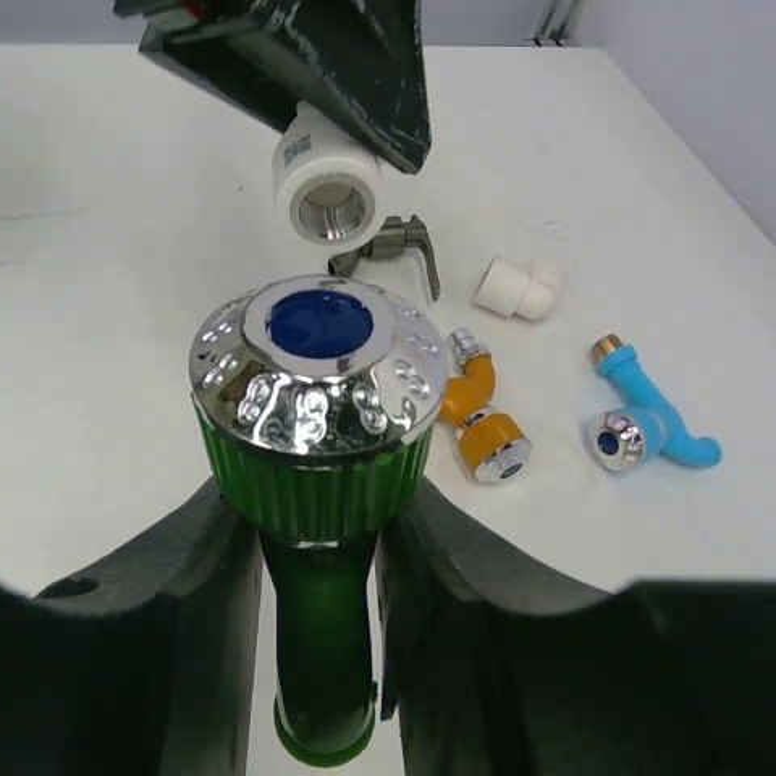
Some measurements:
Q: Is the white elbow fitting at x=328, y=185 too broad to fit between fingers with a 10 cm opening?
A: No
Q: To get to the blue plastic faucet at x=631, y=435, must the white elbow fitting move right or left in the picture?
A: Right
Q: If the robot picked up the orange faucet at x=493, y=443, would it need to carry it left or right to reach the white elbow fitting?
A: Left
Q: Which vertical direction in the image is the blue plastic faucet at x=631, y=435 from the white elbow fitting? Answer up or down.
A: Down
